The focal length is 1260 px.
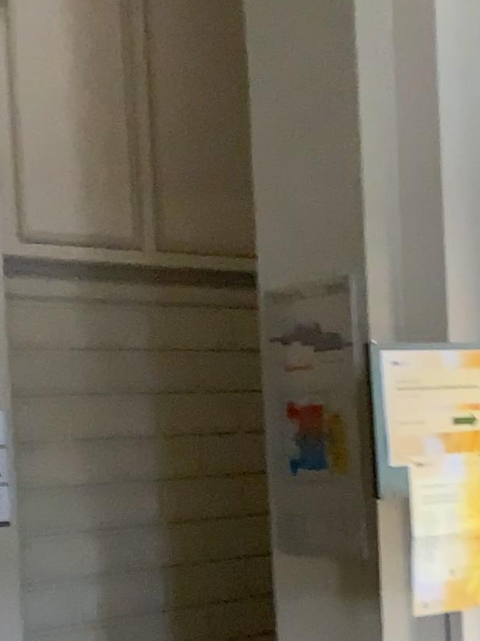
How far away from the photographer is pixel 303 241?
13.9 ft

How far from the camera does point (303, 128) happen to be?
4.24 metres

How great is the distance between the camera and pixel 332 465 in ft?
13.5

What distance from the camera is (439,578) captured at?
3.33 metres

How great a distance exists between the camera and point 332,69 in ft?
13.8

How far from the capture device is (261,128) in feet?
14.1

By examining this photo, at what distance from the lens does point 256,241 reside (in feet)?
14.3
